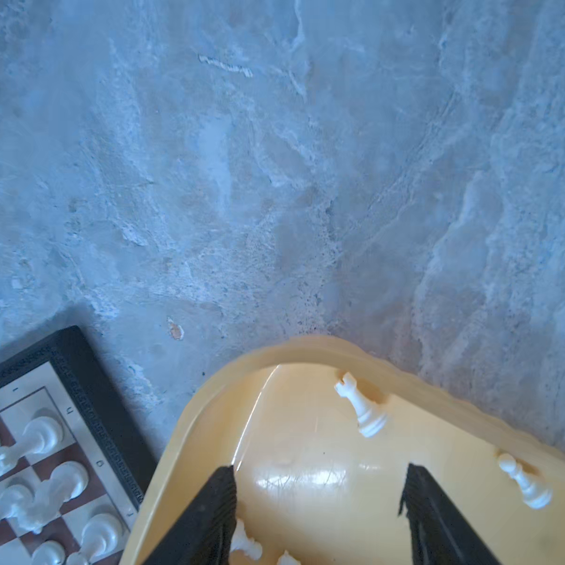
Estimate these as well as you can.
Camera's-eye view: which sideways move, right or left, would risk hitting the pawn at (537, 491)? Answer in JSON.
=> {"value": "right"}
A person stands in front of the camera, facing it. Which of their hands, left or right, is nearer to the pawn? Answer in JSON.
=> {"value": "left"}
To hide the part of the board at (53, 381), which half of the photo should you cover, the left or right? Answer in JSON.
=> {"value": "left"}
